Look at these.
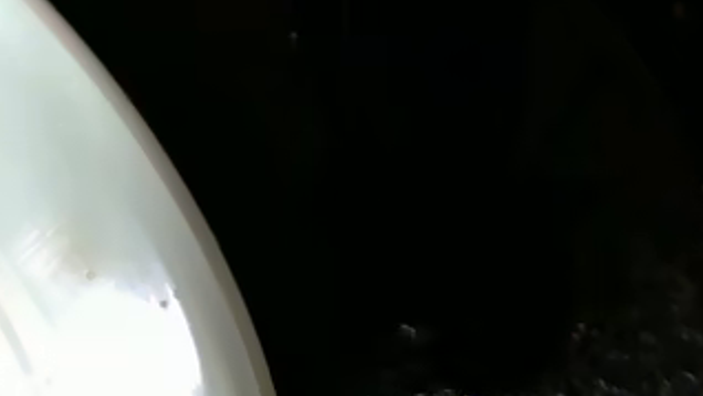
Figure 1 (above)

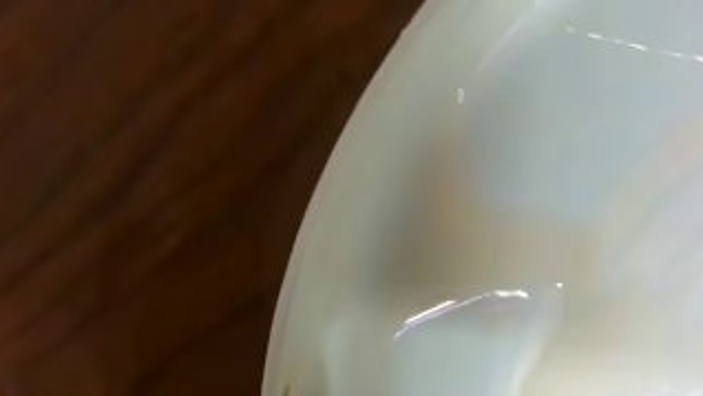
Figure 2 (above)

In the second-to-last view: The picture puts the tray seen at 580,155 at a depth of 9.4 cm.
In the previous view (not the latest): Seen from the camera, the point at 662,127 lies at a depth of 9.3 cm.
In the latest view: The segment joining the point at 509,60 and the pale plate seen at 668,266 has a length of 3.4 cm.
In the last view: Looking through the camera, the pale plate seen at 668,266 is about 9.9 cm away.
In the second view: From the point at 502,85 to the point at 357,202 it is 2.3 cm.
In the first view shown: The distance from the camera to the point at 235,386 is 9.7 cm.
